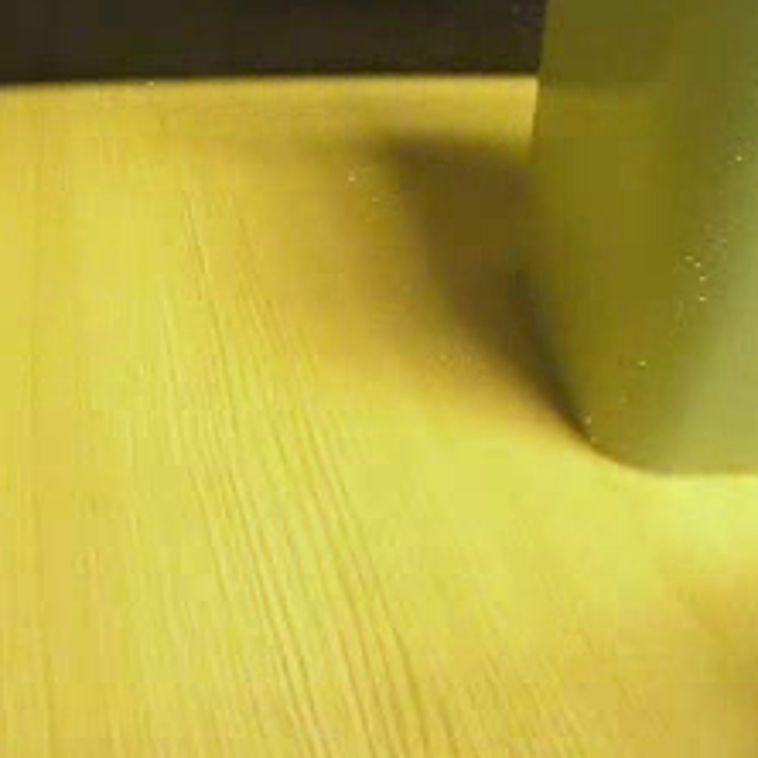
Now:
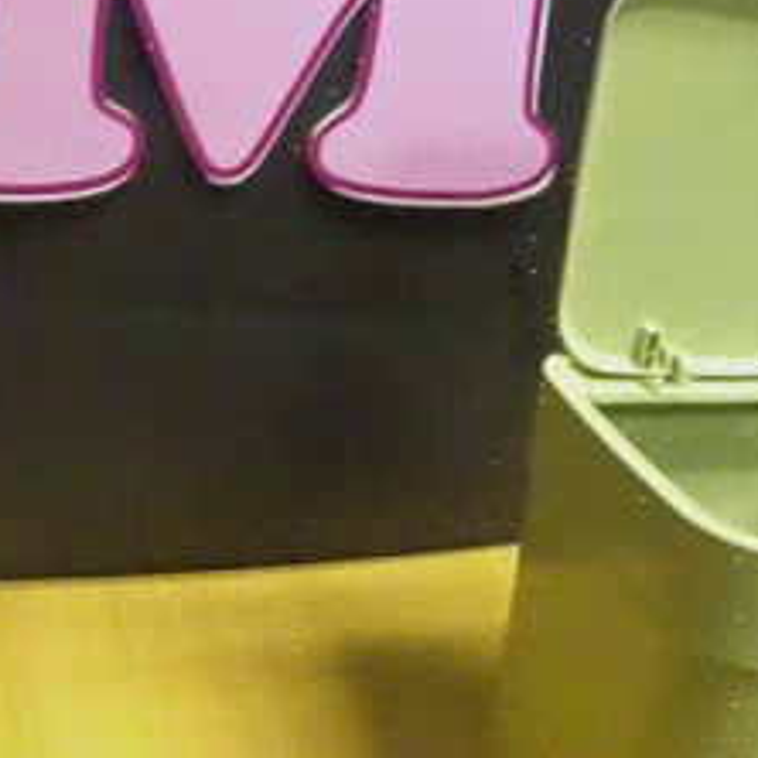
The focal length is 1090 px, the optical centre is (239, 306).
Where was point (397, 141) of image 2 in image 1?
out of view
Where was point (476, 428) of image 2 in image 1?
out of view
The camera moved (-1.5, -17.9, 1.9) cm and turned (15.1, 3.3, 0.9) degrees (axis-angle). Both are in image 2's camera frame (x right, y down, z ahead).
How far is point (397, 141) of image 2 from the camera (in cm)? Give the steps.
Match in image 1: out of view, so can't triangulate
Depth by eye ≈ 57.4 cm
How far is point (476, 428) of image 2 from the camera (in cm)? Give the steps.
Match in image 1: out of view, so can't triangulate
Depth by eye ≈ 68.1 cm
